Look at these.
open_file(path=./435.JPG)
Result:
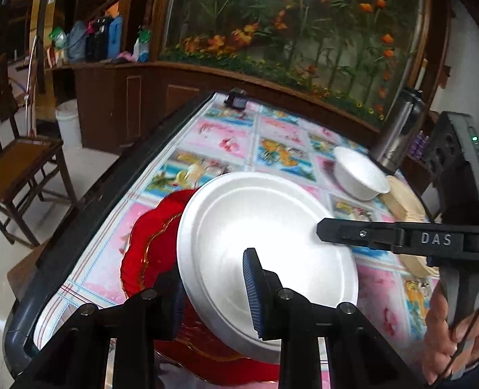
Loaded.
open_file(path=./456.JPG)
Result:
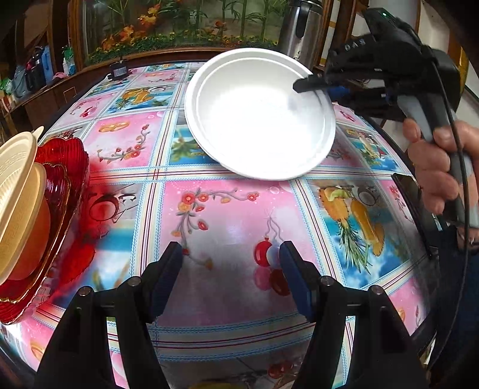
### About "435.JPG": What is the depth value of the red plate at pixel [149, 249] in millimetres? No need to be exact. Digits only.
169

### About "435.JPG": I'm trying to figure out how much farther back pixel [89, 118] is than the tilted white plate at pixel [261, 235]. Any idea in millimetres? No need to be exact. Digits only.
1068

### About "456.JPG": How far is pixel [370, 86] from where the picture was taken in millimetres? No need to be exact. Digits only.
1070

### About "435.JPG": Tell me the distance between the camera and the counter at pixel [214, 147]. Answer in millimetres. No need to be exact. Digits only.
385

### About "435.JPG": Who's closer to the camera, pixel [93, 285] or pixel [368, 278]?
pixel [93, 285]

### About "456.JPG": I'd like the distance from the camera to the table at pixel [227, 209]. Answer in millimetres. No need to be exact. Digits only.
155

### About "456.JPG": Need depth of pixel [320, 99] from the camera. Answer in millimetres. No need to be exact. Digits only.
163

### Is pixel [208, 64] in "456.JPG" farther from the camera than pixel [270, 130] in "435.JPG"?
No.

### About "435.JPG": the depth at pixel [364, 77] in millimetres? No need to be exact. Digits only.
1140

